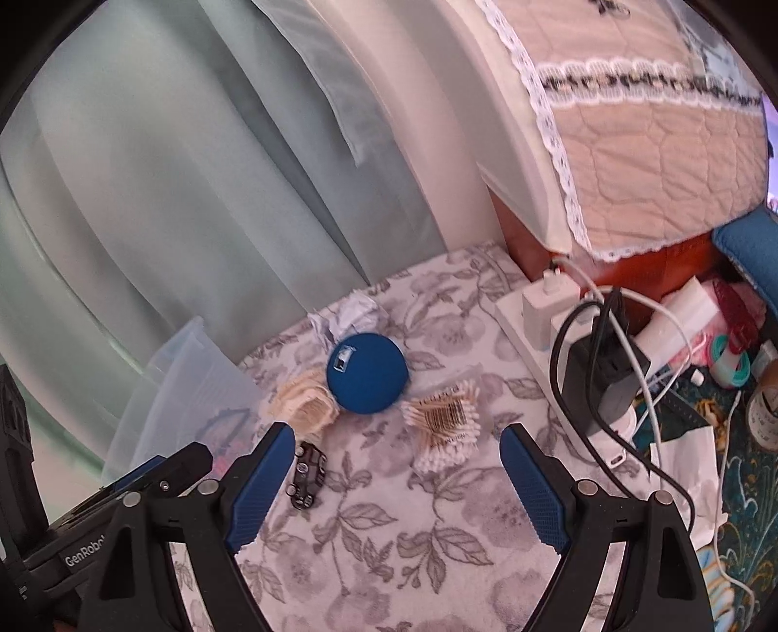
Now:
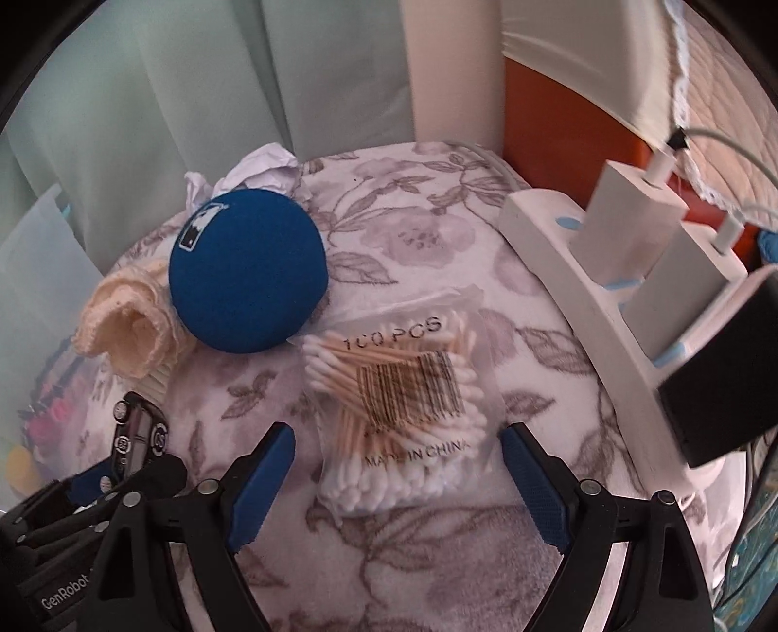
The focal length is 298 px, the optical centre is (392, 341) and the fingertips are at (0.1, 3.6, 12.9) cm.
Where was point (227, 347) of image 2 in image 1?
[363, 412]
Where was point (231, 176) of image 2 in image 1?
[343, 320]
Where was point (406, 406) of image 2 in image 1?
[444, 424]
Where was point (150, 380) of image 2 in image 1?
[312, 434]
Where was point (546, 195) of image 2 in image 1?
[514, 298]
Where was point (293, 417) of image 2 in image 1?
[399, 440]
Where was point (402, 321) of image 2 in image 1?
[443, 388]
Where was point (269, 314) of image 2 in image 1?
[383, 394]
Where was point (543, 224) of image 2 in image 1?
[511, 320]
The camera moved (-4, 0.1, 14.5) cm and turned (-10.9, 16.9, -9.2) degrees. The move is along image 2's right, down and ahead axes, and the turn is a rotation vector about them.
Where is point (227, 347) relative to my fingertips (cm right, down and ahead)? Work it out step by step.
Same point in image 1: (363, 412)
Lens distortion: too large to triangulate
Depth by eye ≈ 11.9 cm
Right of the camera ≈ -7.4 cm
Down from the camera ≈ 0.3 cm
Offset = (right, down, depth) - fingertips = (-7.4, 0.3, 11.9) - (0.1, 3.6, 12.9) = (-7.5, -3.3, -1.0) cm
Between the fingers? no
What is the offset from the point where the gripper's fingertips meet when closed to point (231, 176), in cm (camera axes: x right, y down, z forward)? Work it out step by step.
Same point in image 1: (343, 320)
Lens distortion: too large to triangulate
Depth by eye ≈ 13.7 cm
Right of the camera ≈ -9.5 cm
Down from the camera ≈ -9.7 cm
Offset = (right, down, depth) - fingertips = (-9.5, -9.7, 13.7) - (0.1, 3.6, 12.9) = (-9.6, -13.3, 0.8) cm
Between the fingers? no
